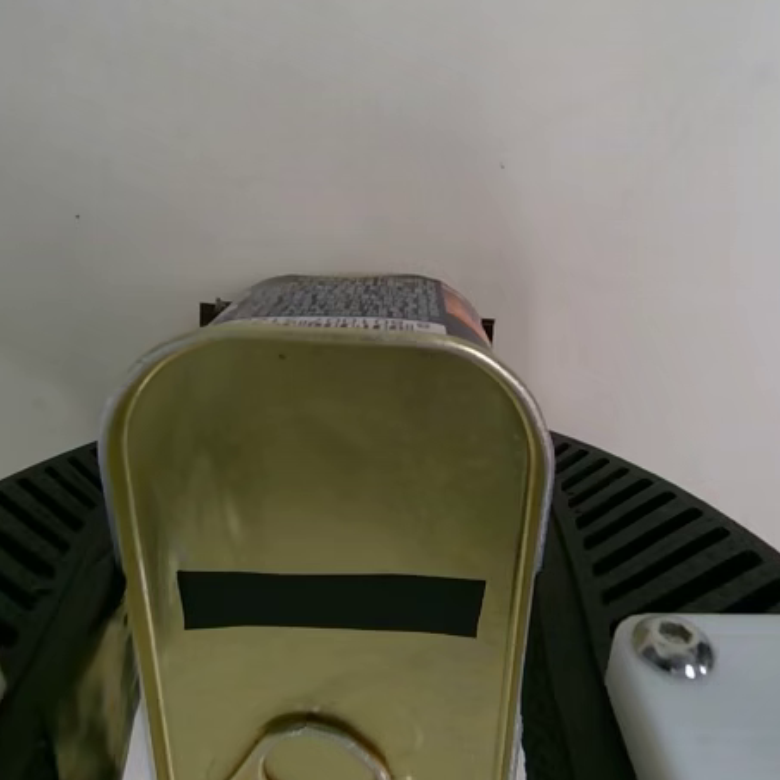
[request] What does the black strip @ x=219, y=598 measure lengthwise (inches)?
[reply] approximately 1.7 in
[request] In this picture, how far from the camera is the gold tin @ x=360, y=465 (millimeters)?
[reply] approximately 90 mm
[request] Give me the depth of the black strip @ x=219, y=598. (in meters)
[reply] approximately 0.095 m
